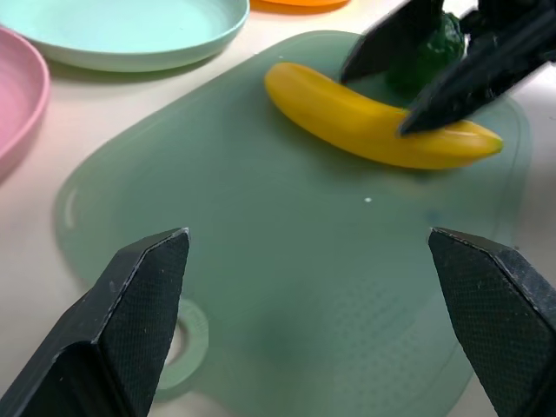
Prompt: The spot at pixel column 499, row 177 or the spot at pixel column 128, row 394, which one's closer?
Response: spot at pixel column 128, row 394

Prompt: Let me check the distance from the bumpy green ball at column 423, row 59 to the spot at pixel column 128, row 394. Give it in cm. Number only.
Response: 25.0

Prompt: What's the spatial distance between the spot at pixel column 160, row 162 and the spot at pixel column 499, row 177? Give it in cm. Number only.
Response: 20.6

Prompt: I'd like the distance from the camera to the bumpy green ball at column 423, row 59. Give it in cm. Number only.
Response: 23.0

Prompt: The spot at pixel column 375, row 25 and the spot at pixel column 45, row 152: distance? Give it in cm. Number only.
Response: 20.8

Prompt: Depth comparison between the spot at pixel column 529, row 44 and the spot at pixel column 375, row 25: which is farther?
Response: spot at pixel column 375, row 25

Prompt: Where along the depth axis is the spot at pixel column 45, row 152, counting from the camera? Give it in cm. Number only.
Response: 18.7

